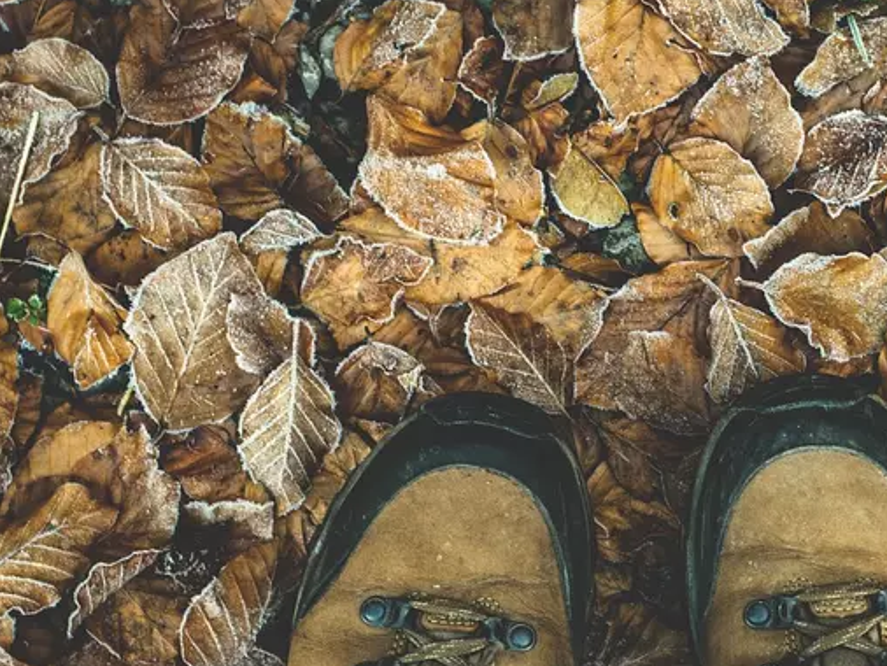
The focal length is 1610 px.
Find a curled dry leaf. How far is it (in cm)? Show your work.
Pixel: (191, 335)
Endpoints: (176, 428), (207, 240)
Size in the image = √((207 − 176)² + (428 − 240)²) = 191 px
Actual size ≈ 7.6 cm
Distance = focal length × actual size ÷ size in the image = 1610 × 7.6 ÷ 191 = 64.1 cm
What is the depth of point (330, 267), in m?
0.649
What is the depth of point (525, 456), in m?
0.650
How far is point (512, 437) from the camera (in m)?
0.650
